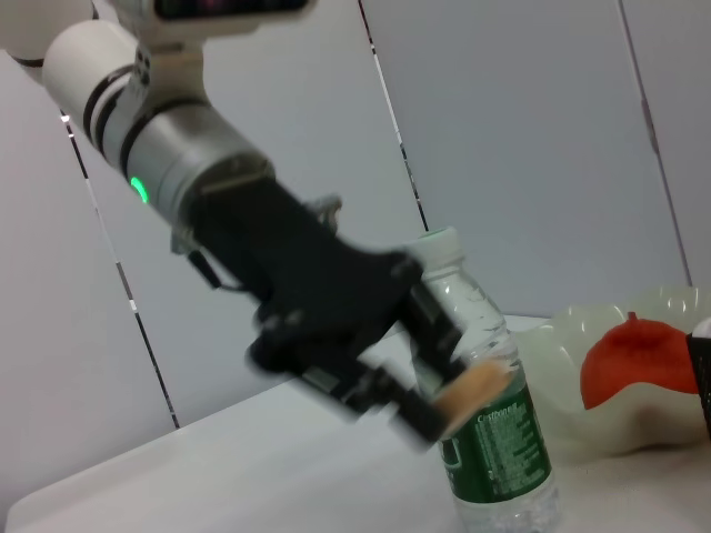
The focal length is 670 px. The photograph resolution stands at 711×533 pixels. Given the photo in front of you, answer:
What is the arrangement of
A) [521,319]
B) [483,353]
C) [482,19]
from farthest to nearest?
[521,319] > [482,19] > [483,353]

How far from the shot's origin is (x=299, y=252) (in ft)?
1.011

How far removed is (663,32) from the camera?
54.1 centimetres

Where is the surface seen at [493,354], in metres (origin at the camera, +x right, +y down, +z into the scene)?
(0.071, 0.047, 0.365)

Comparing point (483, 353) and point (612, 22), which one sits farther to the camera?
point (612, 22)

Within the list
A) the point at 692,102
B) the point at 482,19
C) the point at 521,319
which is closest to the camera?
the point at 692,102

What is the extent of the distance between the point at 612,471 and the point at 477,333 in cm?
14.3

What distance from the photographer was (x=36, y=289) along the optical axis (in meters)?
0.776

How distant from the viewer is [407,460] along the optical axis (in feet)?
1.734

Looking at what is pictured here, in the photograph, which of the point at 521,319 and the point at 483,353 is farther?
the point at 521,319

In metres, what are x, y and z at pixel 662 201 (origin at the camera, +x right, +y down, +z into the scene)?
(0.264, -0.059, 0.598)

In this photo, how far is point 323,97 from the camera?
2.922 feet

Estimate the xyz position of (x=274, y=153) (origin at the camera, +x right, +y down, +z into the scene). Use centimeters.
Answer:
(-11.4, -14.8, 87.0)

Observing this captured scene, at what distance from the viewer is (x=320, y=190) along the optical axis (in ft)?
2.932

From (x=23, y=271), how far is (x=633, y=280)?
65.7 centimetres

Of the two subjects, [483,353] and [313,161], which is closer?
[483,353]

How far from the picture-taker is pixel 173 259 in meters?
0.833

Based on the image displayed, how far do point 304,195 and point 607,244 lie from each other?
0.391 metres

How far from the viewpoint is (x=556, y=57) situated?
0.647 m

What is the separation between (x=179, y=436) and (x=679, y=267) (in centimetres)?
55.6

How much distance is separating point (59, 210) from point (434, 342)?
0.614 m

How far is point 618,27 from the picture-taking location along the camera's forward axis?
1.889 ft

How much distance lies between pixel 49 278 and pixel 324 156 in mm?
367
